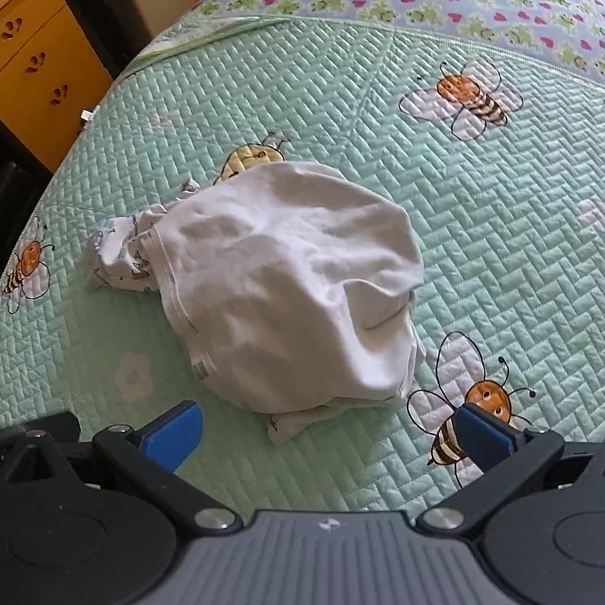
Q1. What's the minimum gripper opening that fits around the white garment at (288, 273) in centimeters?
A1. Just about 21.2 cm.

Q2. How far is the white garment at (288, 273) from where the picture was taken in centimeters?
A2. Roughly 29.1 cm from the viewpoint.

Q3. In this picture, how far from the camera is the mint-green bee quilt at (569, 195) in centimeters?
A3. I'd estimate 37.7 cm.

